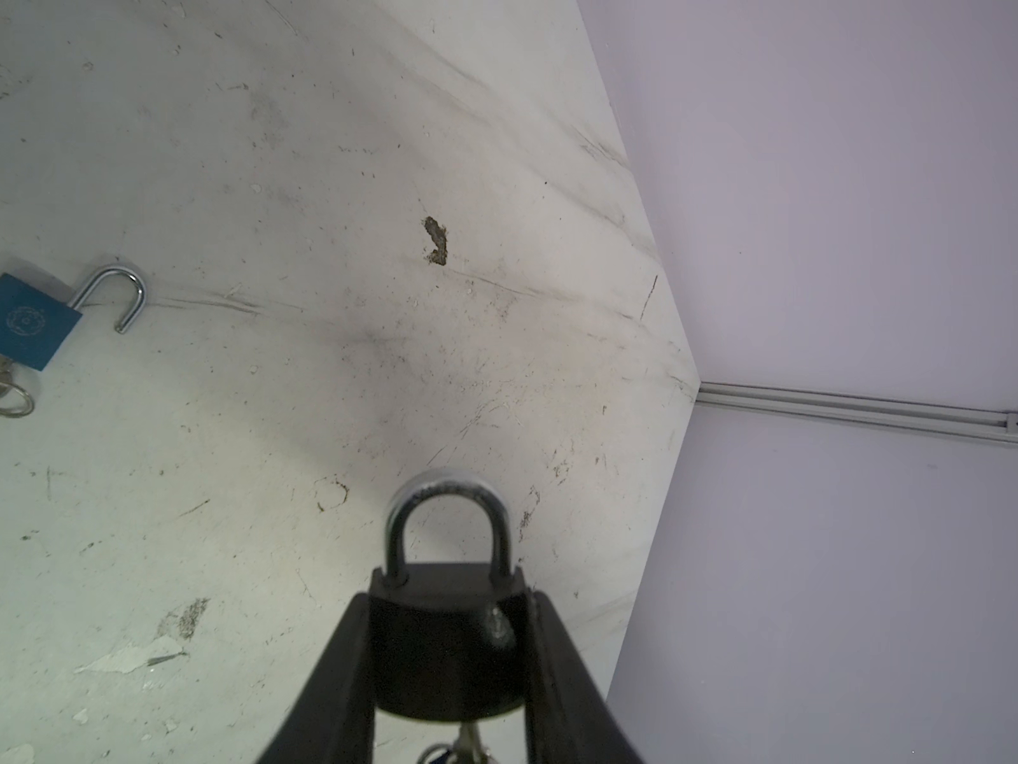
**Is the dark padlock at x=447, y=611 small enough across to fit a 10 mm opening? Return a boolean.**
False

